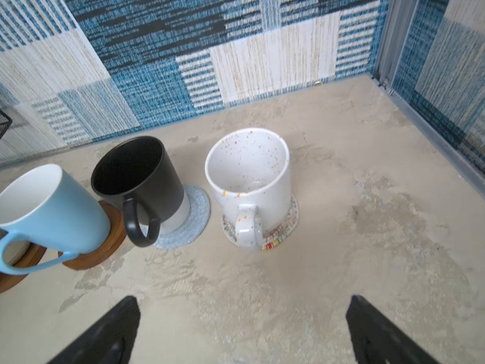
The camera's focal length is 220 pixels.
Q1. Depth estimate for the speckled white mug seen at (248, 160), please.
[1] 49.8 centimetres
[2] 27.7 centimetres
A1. [2] 27.7 centimetres

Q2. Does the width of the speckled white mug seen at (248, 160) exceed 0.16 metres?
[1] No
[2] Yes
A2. [1] No

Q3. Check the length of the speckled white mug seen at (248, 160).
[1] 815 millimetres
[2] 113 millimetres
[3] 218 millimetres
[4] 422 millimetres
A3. [2] 113 millimetres

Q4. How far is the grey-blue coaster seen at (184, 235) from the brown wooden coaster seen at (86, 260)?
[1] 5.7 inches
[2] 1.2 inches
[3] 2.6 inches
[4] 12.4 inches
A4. [1] 5.7 inches

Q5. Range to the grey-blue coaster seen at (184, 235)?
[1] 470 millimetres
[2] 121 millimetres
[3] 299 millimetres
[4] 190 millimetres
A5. [3] 299 millimetres

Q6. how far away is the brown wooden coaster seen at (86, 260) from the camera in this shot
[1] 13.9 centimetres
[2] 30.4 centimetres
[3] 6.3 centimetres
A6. [2] 30.4 centimetres

